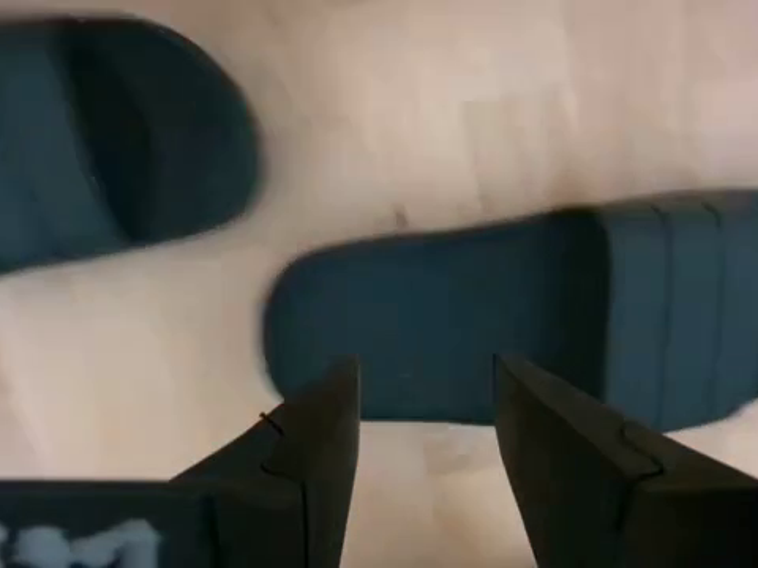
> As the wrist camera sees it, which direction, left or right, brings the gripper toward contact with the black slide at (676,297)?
right
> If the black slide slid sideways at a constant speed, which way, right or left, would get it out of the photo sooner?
right
